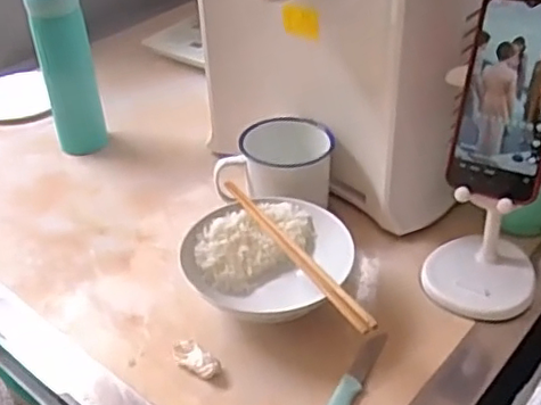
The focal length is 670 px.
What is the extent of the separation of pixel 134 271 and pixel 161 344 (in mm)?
101

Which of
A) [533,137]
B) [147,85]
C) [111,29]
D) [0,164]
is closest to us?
[533,137]

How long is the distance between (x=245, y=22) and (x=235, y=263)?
0.843 feet

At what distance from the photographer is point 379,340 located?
1.947 feet

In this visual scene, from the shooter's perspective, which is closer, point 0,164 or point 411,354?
point 411,354

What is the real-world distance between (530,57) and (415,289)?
0.750ft

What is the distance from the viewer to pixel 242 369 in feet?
1.897

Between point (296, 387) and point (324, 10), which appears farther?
point (324, 10)

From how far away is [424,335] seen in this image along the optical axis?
0.595 metres

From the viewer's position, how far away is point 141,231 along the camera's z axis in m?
0.727

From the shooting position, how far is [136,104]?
952mm

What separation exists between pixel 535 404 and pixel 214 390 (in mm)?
251

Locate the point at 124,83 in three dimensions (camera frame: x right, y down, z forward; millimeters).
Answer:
(-219, -179, 1002)

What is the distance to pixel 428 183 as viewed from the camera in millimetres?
680

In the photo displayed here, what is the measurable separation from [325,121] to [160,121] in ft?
0.972

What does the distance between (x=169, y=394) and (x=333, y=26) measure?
0.366 m

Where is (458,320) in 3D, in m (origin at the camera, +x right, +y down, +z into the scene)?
(0.166, 0.104, 0.605)

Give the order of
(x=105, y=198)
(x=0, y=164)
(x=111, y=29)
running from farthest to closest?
(x=111, y=29)
(x=0, y=164)
(x=105, y=198)

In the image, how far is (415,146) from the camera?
0.656 m

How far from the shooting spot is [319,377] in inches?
22.49

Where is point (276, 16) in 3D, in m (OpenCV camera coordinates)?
(0.005, -0.187, 0.678)

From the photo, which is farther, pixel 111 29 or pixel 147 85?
pixel 111 29

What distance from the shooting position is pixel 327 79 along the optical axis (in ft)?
2.235
